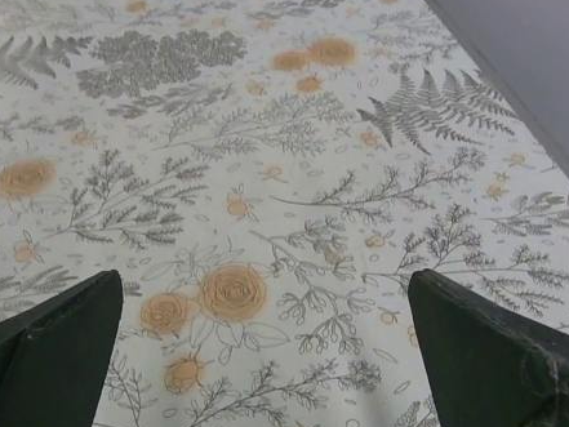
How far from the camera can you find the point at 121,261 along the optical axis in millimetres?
311

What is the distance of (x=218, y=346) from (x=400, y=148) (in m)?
0.202

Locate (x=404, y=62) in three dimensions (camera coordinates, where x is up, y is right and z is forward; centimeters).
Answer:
(13.4, 10.6, 45.4)

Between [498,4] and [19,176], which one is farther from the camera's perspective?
[498,4]

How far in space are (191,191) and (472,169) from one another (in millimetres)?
201

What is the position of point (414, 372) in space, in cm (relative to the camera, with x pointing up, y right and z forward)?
(-8.4, 6.9, 26.7)

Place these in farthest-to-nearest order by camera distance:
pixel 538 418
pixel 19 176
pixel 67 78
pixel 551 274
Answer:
1. pixel 67 78
2. pixel 19 176
3. pixel 551 274
4. pixel 538 418

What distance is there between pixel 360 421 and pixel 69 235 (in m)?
0.212

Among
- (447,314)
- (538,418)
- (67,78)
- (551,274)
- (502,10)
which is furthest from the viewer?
(502,10)

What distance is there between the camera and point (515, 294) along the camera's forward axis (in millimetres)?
299

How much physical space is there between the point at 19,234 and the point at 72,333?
24.7 centimetres

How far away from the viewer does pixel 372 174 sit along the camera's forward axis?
36.2cm

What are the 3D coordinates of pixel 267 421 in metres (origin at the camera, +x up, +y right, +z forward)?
(-0.103, -0.008, 0.249)

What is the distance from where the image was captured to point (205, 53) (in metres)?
0.463

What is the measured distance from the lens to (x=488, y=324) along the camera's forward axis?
0.103 m

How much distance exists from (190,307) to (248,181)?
10.6cm

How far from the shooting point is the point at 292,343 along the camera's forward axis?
0.907 ft

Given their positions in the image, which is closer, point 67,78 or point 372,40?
point 67,78

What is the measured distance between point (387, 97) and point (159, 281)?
0.796 feet

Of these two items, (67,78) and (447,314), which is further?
(67,78)

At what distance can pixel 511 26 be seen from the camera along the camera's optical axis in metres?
0.468

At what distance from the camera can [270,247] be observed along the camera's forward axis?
1.050ft

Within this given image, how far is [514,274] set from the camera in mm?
308
